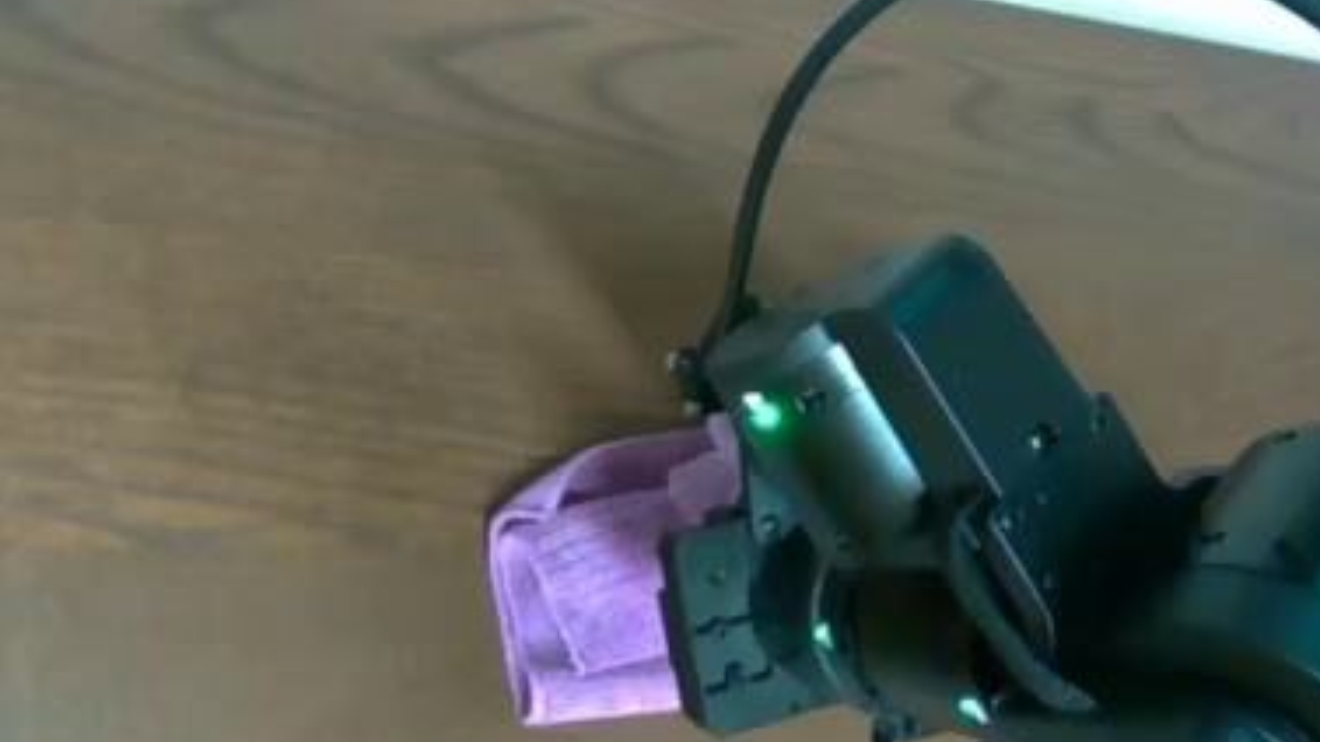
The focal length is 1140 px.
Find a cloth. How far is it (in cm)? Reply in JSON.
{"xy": [575, 530], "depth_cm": 49.5}
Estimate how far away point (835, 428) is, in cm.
25.1
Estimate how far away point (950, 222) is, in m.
0.657
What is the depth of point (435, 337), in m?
0.528
